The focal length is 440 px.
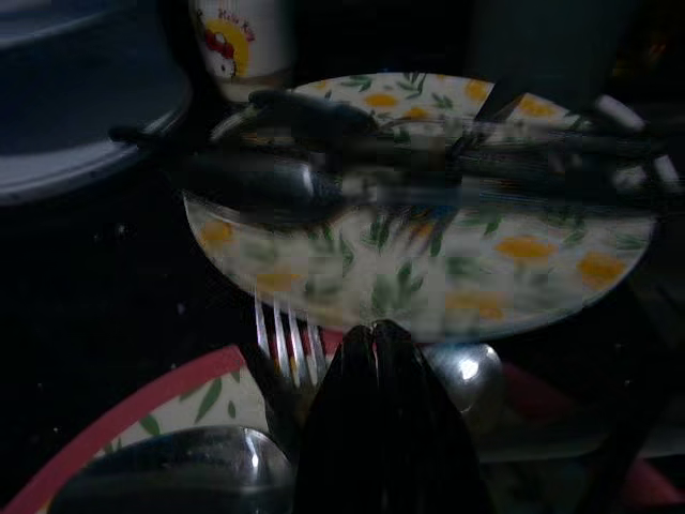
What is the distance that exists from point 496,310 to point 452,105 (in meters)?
0.146

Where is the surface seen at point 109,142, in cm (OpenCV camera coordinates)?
(-16.9, -8.1, 30.4)

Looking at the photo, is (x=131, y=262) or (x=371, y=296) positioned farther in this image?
(x=131, y=262)

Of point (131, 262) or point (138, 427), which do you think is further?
point (131, 262)

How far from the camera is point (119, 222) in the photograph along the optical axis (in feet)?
0.875

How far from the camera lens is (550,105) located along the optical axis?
0.232m

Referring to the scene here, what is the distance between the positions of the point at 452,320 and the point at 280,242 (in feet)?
0.237

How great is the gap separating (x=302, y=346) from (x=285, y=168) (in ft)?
0.248

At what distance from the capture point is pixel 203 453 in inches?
5.30

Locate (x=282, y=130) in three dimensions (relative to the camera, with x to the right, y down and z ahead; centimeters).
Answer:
(-3.2, -6.2, 21.0)

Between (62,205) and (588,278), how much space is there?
12.17 inches

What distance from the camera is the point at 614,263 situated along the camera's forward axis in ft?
0.505

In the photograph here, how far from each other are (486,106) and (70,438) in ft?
0.803

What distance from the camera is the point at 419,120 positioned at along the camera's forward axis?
235mm

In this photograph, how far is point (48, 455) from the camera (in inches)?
6.28

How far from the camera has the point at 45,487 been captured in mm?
131

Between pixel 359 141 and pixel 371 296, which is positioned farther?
pixel 359 141

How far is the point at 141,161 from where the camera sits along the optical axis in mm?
311

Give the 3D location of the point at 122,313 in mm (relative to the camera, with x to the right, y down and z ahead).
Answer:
(-110, 27, 209)

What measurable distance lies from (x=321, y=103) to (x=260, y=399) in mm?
164

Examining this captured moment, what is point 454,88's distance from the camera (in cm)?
25.7
